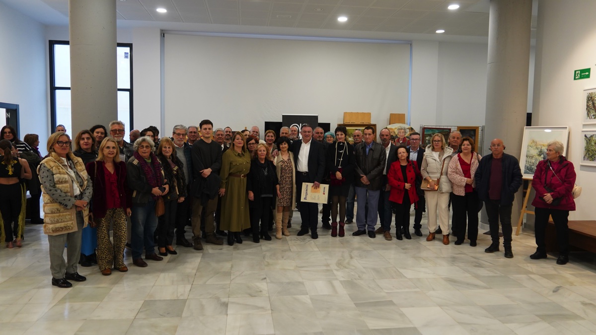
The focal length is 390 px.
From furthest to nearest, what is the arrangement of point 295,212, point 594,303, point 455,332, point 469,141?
point 295,212
point 469,141
point 594,303
point 455,332

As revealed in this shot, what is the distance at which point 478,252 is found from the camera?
544 cm

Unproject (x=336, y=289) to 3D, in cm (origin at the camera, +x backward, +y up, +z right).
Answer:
(-397, -124, 39)

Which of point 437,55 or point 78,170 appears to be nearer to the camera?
point 78,170

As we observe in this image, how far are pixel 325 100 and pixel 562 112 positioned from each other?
623cm

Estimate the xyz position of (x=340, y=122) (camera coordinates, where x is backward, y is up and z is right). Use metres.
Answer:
(-11.39, 1.30, 1.25)

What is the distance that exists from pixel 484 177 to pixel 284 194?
9.27ft

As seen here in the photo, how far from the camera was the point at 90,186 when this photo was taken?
157 inches

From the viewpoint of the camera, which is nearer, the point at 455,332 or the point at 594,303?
the point at 455,332

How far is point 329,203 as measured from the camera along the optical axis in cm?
655

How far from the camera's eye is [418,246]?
5707 millimetres

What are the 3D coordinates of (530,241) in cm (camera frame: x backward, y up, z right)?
(-612, -116, 363)

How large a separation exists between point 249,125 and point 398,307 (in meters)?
8.24

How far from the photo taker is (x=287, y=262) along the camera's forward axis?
482 cm

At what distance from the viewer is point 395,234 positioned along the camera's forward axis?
20.7 feet

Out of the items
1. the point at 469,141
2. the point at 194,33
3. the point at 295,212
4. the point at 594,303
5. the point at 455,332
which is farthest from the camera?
the point at 194,33

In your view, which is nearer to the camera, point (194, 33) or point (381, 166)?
point (381, 166)

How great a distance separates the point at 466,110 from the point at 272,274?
384 inches

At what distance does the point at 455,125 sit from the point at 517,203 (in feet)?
18.0

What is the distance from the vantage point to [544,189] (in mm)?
4922

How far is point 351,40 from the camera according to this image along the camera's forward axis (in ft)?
37.0

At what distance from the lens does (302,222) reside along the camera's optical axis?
6.18m

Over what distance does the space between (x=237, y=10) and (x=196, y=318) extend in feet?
23.0
